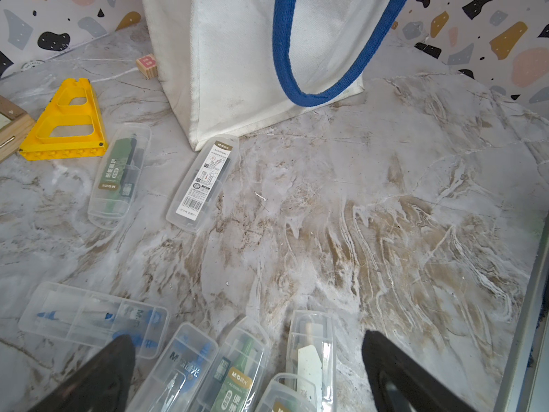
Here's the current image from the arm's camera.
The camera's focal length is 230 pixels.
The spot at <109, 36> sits 38.5 centimeters from the camera.
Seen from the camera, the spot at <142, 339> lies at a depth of 19.7 centimeters.
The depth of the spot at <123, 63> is 36.3 centimeters.
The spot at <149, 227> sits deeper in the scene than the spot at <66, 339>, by 6.4 centimeters.
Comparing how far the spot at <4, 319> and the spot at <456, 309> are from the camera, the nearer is the spot at <4, 319>.
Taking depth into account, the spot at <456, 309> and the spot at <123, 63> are 56.5 centimeters apart.
